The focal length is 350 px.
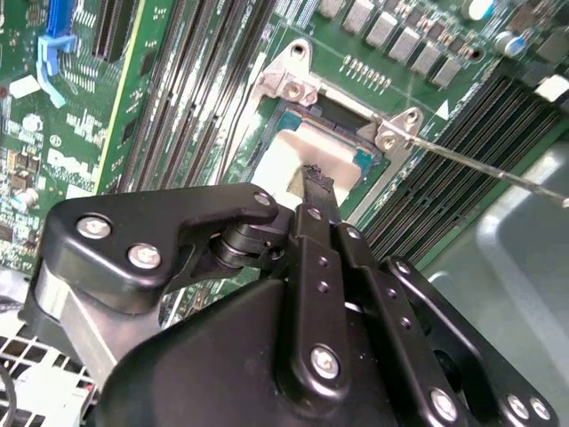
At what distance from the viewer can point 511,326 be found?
5.60 inches

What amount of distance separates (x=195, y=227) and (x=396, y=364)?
0.06 m

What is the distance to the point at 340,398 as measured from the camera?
2.36 inches

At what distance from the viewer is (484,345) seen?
0.10 m

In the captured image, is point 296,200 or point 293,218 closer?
point 293,218

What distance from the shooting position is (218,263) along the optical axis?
0.12 m

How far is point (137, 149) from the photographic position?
0.16 m

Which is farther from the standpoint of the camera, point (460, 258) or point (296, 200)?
point (460, 258)

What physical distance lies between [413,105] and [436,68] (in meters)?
0.02

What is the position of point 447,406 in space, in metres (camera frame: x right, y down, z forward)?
(0.031, 0.037, 0.066)

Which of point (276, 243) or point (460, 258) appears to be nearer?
point (276, 243)

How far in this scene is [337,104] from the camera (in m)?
0.15

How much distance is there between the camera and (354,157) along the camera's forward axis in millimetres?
156

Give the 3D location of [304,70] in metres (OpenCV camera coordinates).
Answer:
(0.008, -0.056, 0.140)

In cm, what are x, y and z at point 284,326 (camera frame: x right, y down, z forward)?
(0.0, 2.4, 7.3)

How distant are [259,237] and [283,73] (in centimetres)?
7.0

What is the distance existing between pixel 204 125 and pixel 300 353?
117mm

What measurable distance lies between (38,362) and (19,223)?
0.11 meters

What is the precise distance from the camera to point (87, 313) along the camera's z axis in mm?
67

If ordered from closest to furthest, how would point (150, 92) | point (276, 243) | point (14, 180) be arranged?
point (276, 243) → point (150, 92) → point (14, 180)

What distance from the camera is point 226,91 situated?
14.6cm

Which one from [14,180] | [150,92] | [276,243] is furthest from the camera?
[14,180]

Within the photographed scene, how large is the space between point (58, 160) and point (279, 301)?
0.480 ft
